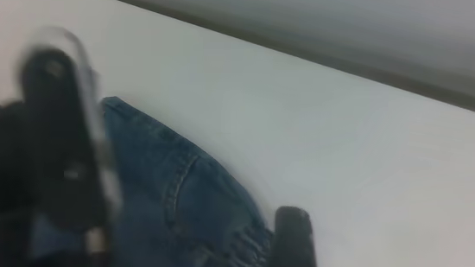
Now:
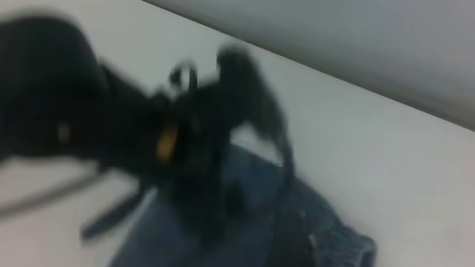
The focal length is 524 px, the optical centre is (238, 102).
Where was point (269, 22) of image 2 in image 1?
out of view
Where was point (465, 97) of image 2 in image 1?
[414, 48]
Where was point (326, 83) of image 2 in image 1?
[245, 49]
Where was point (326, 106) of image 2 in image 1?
[246, 79]
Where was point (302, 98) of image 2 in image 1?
[216, 73]
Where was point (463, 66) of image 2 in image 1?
[406, 11]
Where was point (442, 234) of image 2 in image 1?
[397, 228]
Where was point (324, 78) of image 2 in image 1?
[241, 43]
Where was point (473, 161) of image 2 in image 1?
[429, 129]
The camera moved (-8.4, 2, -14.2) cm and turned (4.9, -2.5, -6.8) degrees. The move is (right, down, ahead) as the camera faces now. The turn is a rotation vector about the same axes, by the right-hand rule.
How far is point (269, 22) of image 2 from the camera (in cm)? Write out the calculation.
In image 1: out of view, so can't triangulate
Depth by eye ≈ 75.9 cm
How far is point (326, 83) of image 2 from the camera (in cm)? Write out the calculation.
In image 1: (245, 49)
Lens distortion: small
Without the rotation = (245, 49) rotated by (-4.9, 2.5, 6.8) degrees = (271, 96)
Shift in x = 271 - 326 = -55 px
Pixels from centre = 271 - 238 = 33 px
Depth = (focal length * move right - pixels from centre * move ahead) / shift = (524 * (-8.4) - 33 * (-14.2)) / (-55) = (-4401.6 - (-468.6)) / (-55) = -3933 / (-55) = 71.5 cm
